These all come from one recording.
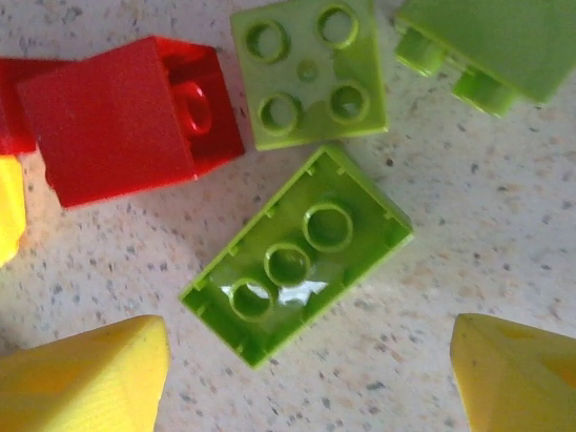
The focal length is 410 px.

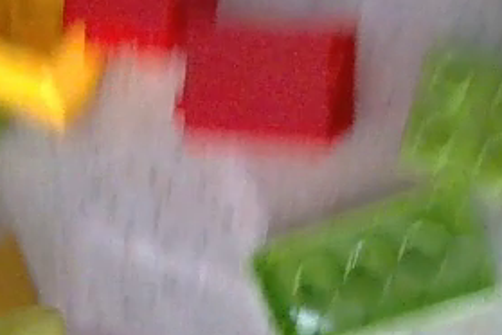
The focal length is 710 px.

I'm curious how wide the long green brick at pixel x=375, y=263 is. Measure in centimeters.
About 3.2 cm.
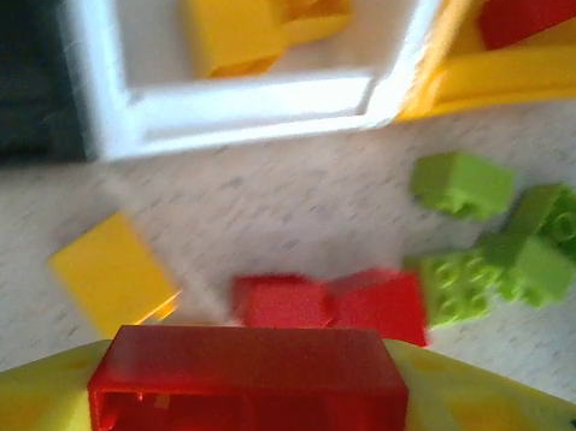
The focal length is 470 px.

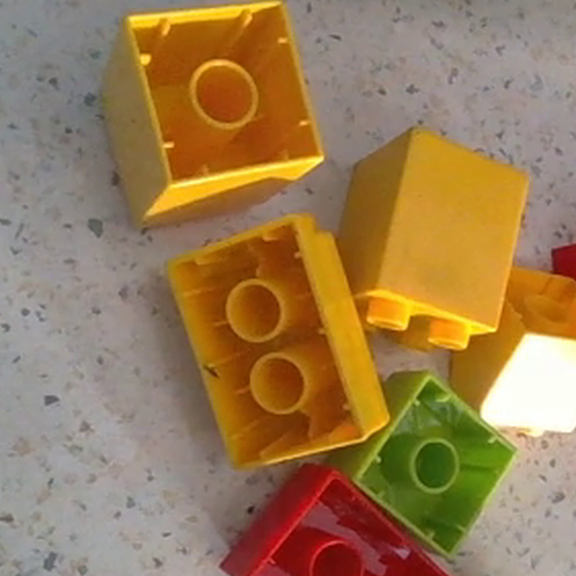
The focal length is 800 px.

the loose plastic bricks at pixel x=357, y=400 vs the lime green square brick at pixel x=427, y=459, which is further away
The lime green square brick.
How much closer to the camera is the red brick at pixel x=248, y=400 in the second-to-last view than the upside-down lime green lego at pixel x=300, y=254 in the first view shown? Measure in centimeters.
4.0 cm.
